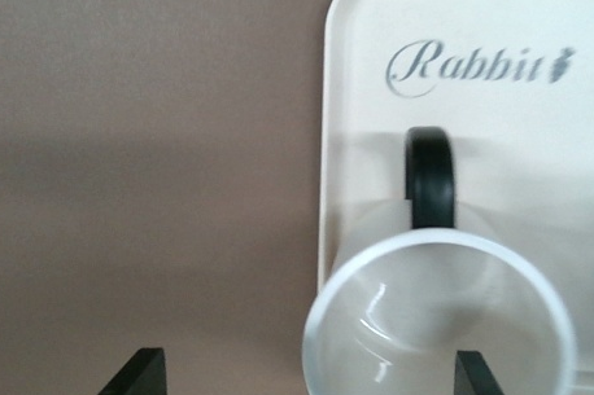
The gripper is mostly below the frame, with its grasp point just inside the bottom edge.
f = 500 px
To face the black handle head-on, the arm should shift in its camera frame up.
Measured at the fingertips, my distance to the cup is 109 mm.
In the left-right direction, the black handle is displaced from the claw by 42 mm right.
